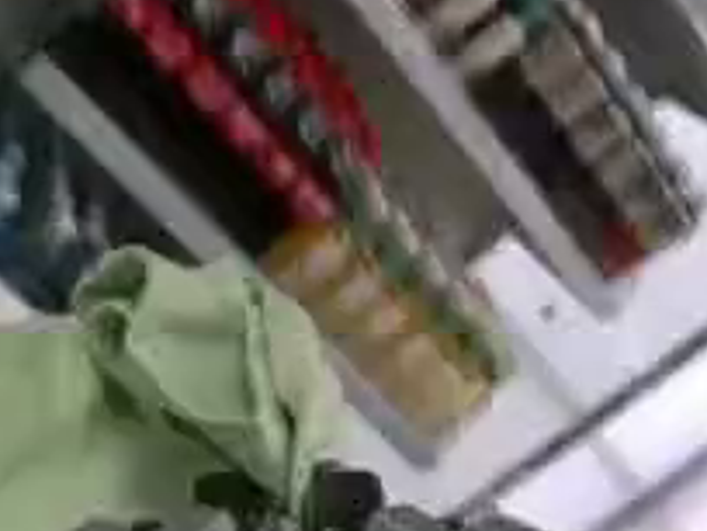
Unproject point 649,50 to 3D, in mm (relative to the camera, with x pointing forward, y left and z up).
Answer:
(1849, -459, 339)

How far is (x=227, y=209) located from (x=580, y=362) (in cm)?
129.5

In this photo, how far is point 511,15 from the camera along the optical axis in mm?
1502

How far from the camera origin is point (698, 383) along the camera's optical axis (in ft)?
9.207

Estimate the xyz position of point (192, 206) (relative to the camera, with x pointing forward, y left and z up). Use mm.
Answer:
(1420, 205, 74)

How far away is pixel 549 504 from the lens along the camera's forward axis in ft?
9.361

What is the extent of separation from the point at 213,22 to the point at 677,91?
88.0 cm

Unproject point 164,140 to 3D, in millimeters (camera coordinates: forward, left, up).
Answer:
(1428, 241, 158)

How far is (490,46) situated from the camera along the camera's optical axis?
1505 millimetres

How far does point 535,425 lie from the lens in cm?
262.2

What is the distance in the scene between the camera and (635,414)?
2.795m

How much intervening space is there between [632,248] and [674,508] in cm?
134.8

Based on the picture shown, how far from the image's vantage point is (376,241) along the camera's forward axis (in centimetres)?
157.5

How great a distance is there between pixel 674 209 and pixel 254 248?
0.620 meters

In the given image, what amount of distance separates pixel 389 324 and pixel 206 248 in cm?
31.2

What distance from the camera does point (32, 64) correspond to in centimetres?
127.6

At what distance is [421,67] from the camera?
145.6 centimetres

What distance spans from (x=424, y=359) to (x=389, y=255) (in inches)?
7.27
